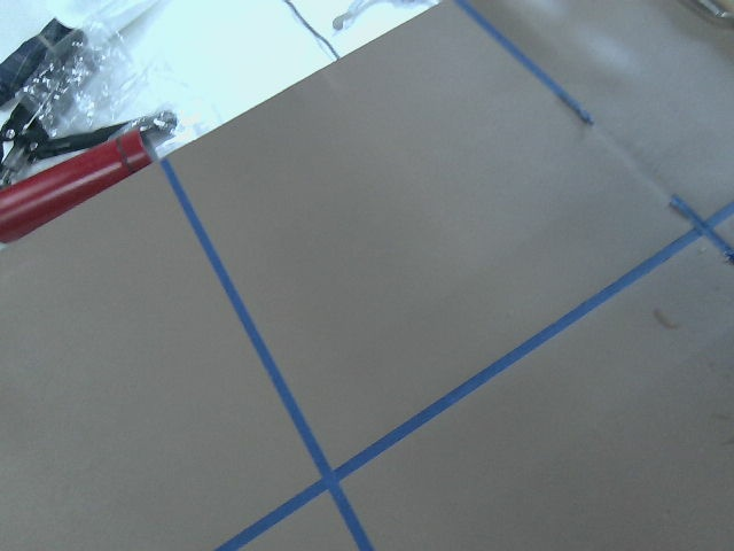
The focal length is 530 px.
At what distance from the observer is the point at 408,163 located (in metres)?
0.564

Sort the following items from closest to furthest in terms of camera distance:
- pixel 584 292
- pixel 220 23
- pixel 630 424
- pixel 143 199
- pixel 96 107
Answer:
pixel 630 424 < pixel 584 292 < pixel 143 199 < pixel 96 107 < pixel 220 23

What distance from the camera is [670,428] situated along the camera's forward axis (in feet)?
1.397

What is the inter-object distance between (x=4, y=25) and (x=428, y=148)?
72.3cm

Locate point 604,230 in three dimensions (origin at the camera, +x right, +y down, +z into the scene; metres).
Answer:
(0.224, -0.046, 0.505)

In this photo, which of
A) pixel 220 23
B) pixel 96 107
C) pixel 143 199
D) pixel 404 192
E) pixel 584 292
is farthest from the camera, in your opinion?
pixel 220 23

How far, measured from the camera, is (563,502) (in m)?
0.414

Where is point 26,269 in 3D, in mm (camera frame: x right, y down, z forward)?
(-363, -10, 567)

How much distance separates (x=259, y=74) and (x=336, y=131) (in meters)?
0.276

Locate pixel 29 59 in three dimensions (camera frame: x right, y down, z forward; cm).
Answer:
(-50.0, -32.4, 78.4)

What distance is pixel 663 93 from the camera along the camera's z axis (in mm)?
562

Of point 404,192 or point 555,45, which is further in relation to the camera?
point 555,45

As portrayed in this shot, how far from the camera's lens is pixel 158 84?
2.645 ft

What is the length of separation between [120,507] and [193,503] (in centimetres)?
6.4

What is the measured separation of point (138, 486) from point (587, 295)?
429 millimetres

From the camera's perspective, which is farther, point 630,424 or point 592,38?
point 592,38

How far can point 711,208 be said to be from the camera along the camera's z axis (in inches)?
19.70

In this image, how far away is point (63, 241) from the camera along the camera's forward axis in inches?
22.71

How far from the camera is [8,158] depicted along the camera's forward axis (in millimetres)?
734

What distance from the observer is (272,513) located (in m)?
0.436

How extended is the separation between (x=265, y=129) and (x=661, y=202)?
1.377ft

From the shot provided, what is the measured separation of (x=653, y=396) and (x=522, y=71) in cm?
37.0

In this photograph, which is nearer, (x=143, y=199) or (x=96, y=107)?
(x=143, y=199)
